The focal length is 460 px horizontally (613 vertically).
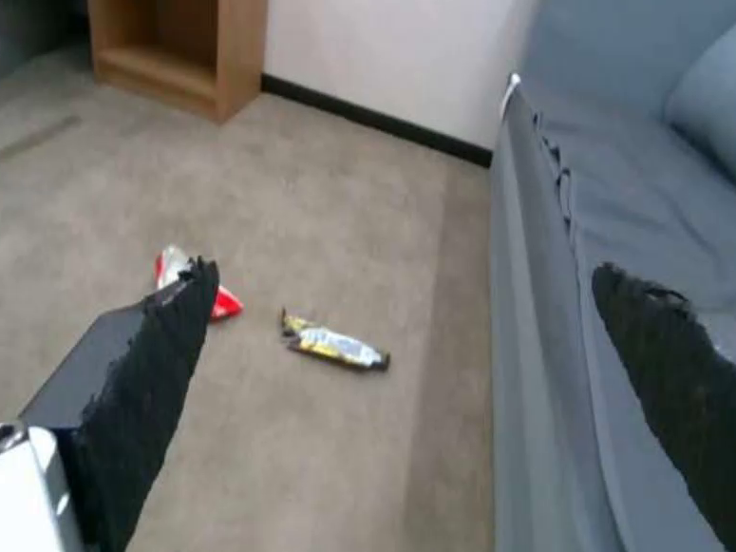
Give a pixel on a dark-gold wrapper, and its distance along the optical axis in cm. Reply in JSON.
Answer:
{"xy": [336, 345], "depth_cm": 79.3}

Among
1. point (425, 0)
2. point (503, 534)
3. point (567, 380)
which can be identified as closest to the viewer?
point (567, 380)

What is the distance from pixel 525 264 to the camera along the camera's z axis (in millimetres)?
644

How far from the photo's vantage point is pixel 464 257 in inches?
44.93

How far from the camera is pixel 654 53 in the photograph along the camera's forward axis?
1185 mm

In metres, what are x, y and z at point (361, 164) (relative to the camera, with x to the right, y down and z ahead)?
(-0.018, -0.248, 1.383)

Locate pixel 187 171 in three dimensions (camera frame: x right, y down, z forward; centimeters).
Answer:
(-43.9, -19.1, 113.2)

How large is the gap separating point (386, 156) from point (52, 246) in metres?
0.914

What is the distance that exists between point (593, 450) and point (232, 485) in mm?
448

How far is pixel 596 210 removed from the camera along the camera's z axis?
0.614 metres

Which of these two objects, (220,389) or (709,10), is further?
(709,10)

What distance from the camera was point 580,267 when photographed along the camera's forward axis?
0.501 metres

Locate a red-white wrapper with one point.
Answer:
[227,302]

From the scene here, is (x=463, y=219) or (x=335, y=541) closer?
(x=335, y=541)

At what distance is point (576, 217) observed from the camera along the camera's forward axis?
1.913 feet

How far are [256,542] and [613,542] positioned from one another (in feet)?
1.369

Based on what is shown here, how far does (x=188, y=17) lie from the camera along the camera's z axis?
1.523 meters

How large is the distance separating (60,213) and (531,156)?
0.897 m

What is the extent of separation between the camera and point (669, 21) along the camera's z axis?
1.159m
